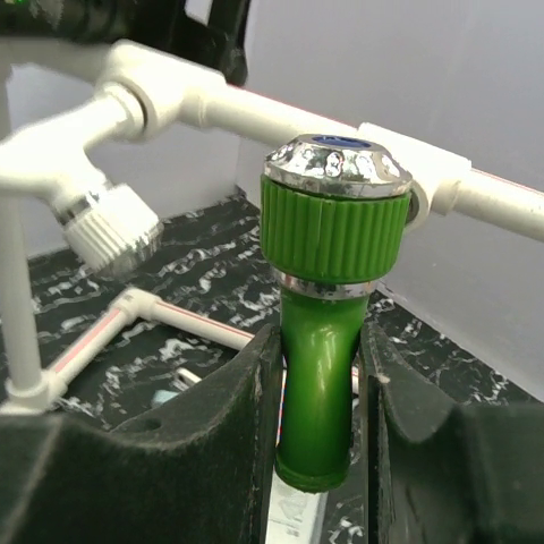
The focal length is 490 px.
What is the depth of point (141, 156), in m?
0.810
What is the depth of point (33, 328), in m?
0.436
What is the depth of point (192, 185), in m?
0.931
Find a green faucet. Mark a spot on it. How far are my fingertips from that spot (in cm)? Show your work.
Where the fingertips would meet: at (320, 335), depth ≈ 14.9 cm
Green faucet: at (337, 181), depth ≈ 10.9 cm
Ahead = object depth − fingertip depth = 10.9 − 14.9 = -4.0 cm
Right of the fingertips ≈ 0.6 cm
Down from the fingertips ≈ -3.9 cm
Straight-line distance = √(ahead² + right² + down²) = √((-4.0)² + 0.6² + (-3.9)²) = 5.6 cm
